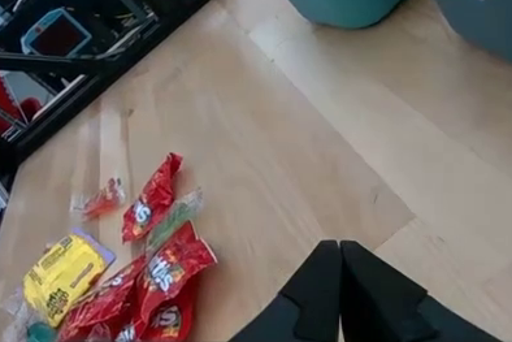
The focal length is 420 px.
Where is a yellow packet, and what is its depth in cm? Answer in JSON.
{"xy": [68, 269], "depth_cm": 36.9}
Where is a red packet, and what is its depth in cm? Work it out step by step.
Pixel: (146, 212)
Endpoints: (124, 241), (181, 163)
Size in the image = √((181 - 124)² + (241 - 163)²) = 97 px
True size ≈ 8.6 cm
Depth = focal length · true size / size in the image = 420 · 8.6 / 97 = 37.2 cm
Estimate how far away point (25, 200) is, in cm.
57.7
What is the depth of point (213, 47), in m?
0.540
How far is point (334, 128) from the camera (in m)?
0.312
